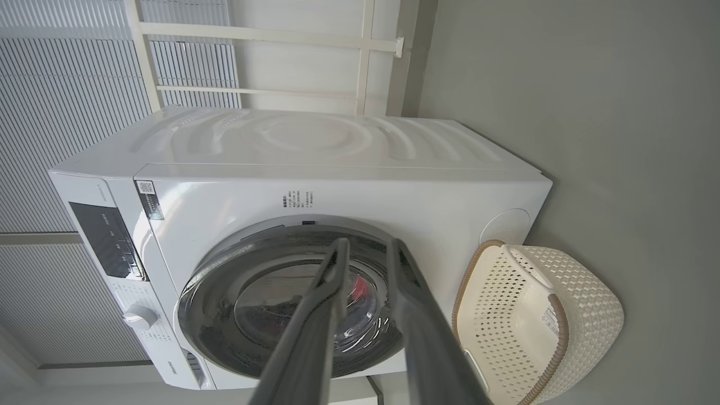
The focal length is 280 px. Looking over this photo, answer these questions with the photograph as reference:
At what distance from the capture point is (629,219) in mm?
401

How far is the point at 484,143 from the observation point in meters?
0.684

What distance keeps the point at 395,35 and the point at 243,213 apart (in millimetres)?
1259

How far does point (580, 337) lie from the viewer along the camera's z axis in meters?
0.365

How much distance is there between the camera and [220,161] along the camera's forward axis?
17.72 inches

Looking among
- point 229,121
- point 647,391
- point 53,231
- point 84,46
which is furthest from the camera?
point 53,231

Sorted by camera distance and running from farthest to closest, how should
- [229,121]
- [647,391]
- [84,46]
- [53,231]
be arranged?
[53,231], [84,46], [229,121], [647,391]

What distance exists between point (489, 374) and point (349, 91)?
130.1cm

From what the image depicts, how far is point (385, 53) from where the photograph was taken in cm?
128.7

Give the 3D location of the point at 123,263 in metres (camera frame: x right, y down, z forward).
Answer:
(-0.407, 0.066, 0.469)

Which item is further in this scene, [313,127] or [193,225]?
[313,127]

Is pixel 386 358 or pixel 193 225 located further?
pixel 386 358

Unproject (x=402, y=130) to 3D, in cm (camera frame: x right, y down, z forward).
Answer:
(11.4, -24.7, 72.0)

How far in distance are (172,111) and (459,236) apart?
0.748 meters

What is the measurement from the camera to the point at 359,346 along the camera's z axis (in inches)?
26.48

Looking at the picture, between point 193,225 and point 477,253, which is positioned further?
point 477,253

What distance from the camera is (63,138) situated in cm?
126.1

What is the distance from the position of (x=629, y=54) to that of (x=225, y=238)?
27.29 inches

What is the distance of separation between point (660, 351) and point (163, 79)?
1.785 metres

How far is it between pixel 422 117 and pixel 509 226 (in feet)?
2.526

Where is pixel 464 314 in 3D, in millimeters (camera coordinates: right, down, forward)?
(248, 210, 643)

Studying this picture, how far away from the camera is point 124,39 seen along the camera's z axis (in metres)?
1.094

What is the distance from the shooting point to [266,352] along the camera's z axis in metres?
0.621
